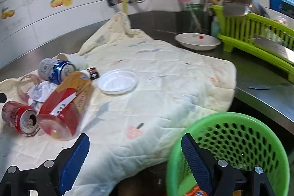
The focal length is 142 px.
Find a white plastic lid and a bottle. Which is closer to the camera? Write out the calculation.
White plastic lid: pixel (118, 82), depth ≈ 34.3 cm
Bottle: pixel (65, 107), depth ≈ 20.5 cm
Comparison: 20.5 < 34.3
Closer: bottle
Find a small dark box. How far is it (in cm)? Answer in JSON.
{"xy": [93, 73], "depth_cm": 36.5}
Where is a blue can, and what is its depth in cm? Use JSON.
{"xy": [56, 70], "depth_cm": 29.2}
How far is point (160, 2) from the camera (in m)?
0.652
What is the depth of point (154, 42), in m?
0.547
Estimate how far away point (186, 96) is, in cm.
27.7
